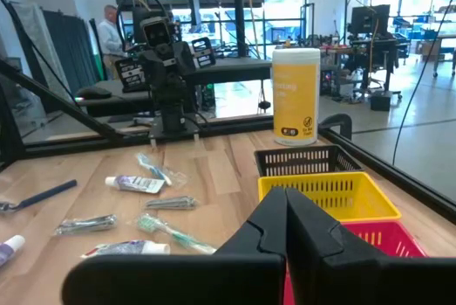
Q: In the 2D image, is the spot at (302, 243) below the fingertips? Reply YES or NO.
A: YES
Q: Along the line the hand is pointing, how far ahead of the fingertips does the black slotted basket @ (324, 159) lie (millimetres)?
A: 384 mm
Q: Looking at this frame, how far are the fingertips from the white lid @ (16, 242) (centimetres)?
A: 40.3 cm
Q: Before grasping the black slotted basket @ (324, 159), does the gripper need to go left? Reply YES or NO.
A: NO
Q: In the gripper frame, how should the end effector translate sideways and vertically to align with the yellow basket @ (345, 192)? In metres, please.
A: right 0.109 m and down 0.145 m
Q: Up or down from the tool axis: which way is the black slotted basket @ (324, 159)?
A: down
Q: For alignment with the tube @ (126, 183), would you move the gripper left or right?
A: left
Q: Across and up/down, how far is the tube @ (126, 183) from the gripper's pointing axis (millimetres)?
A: left 243 mm and down 169 mm
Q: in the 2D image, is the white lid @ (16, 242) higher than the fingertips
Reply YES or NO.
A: NO
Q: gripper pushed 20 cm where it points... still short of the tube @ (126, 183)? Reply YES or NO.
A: YES
